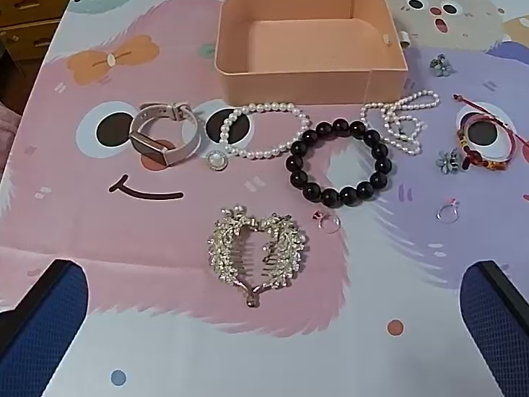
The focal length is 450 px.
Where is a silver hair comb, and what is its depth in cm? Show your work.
Pixel: (259, 247)
Edges: (224, 283), (286, 216)
Apparent size = √((286 − 224)² + (283 − 216)²) = 91 px
Physical size ≈ 7.4 cm
Distance = focal length × physical size / apparent size = 450 × 7.4 / 91 = 36.6 cm
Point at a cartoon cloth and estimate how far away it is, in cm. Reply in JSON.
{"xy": [200, 358], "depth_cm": 30.0}
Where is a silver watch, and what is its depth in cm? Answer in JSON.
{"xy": [164, 132], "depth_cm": 41.8}
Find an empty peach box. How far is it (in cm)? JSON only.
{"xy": [309, 44], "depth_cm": 47.6}
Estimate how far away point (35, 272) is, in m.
0.339
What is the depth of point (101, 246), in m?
0.353
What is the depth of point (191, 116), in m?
0.411
